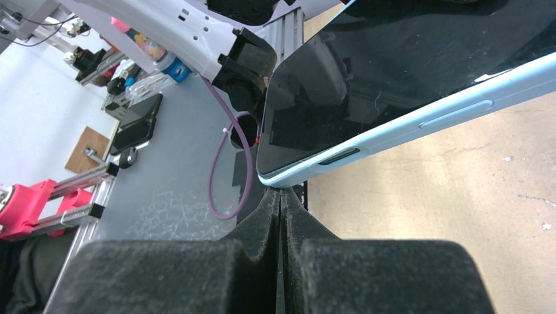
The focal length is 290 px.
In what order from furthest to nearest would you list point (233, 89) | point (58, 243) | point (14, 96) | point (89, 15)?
point (14, 96) > point (58, 243) > point (89, 15) > point (233, 89)

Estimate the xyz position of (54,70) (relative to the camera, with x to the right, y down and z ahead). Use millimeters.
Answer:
(-2063, -827, 2537)

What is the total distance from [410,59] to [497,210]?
0.25m

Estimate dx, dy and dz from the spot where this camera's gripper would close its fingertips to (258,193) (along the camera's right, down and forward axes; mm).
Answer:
(-35, 32, 278)

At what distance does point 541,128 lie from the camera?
28.1 centimetres

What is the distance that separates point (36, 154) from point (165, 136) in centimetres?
242.2

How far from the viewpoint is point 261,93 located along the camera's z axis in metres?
0.38

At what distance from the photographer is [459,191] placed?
292 mm

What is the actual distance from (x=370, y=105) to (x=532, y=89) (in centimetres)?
4.2

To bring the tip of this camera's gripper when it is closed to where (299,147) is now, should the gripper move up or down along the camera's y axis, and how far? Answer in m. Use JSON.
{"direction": "up", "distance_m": 0.021}

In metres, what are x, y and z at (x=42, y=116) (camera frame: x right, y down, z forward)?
(-2.051, -0.384, 2.399)

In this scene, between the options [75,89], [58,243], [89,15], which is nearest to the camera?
[89,15]

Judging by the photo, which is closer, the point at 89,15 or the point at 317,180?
the point at 317,180

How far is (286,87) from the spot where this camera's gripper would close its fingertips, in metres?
0.05

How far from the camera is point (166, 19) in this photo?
33.1 cm

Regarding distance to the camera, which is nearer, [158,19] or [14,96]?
[158,19]

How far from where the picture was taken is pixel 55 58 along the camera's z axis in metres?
2.56

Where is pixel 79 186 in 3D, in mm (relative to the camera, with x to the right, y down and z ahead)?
(-536, 64, 742)

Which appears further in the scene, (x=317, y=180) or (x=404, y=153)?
(x=317, y=180)

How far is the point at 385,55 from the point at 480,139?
0.27 meters

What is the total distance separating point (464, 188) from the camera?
292 mm

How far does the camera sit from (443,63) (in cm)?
8.0

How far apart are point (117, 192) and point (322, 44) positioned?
26.17 inches

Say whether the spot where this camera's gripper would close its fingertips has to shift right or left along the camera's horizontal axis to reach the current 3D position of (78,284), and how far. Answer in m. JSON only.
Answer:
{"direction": "left", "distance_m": 0.021}

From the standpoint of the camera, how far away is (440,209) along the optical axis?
0.29m

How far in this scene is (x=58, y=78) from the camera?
8.379 ft

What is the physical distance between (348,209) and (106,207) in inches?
22.39
